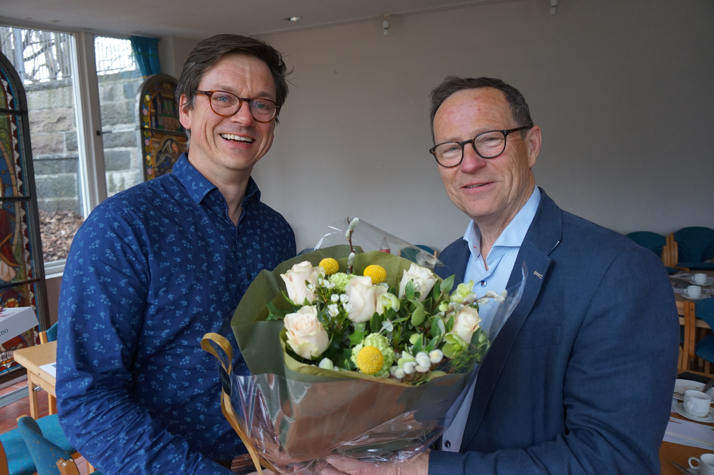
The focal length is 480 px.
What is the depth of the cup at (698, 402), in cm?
167.0
